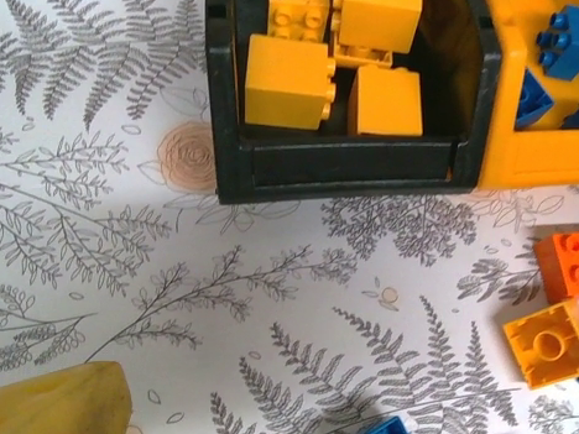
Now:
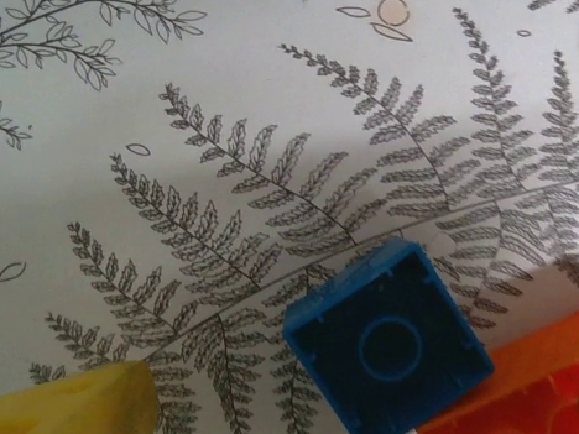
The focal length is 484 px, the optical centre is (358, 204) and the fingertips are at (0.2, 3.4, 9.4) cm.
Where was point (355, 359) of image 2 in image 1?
out of view
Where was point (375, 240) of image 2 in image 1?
[373, 418]
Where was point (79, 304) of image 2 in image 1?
out of view
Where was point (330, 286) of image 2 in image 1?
out of view
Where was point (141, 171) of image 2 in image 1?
[254, 367]
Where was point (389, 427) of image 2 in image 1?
out of view
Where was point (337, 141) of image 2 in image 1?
[357, 360]
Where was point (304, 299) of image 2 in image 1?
out of view
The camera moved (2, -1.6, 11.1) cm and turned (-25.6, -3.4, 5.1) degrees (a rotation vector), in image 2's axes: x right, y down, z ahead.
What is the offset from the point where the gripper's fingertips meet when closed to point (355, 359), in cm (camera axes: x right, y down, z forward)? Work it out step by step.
Same point in image 1: out of view, so can't triangulate
Depth by eye ≈ 9.8 cm
Right of the camera = (x − centre x) × depth ÷ focal length = (355 − 358) × 9.8 ÷ 484 = -0.1 cm
Down from the camera = (y − centre y) × depth ÷ focal length = (359 − 204) × 9.8 ÷ 484 = 3.1 cm
From the fingertips = (right, down, depth) − fingertips = (-0.1, 3.1, 9.8) − (0.2, 3.4, 9.4) = (-0.3, -0.3, 0.4) cm
Between the fingers? maybe
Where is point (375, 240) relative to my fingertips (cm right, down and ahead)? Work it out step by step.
Same point in image 1: (373, 418)
Lens distortion: small
Corrected for the turn = (373, 418) rotated by (25.6, 3.4, -5.1) degrees = (408, 187)
Shift in y = 187 − 240 = -53 px
Pixels from centre = 187 − 204 = -17 px
Depth = (focal length × move down − pixels from centre × move ahead) ÷ shift = (484 × (-1.6) − (-17) × 11.1) ÷ (-53) = (-774.4 − (-188.7)) ÷ (-53) = -585.7 ÷ (-53) = 11.1 cm
Right of the camera = (x − centre x) × depth ÷ focal length = (375 − 358) × 11.1 ÷ 484 = 0.4 cm
Down from the camera = (y − centre y) × depth ÷ focal length = (240 − 204) × 11.1 ÷ 484 = 0.8 cm
From the fingertips = (right, down, depth) − fingertips = (0.4, 0.8, 11.1) − (0.2, 3.4, 9.4) = (0.2, -2.6, 1.7) cm
Between the fingers? no
